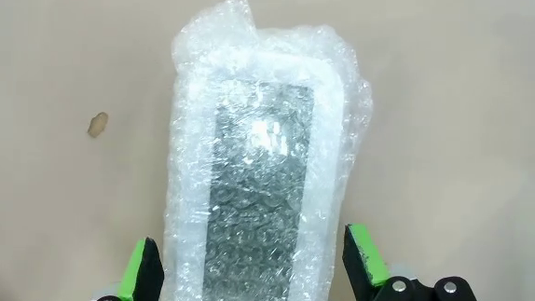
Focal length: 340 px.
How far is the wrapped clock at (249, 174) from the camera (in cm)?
15.2
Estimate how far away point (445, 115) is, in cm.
19.3
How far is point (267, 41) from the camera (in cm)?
14.1
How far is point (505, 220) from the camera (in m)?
0.20
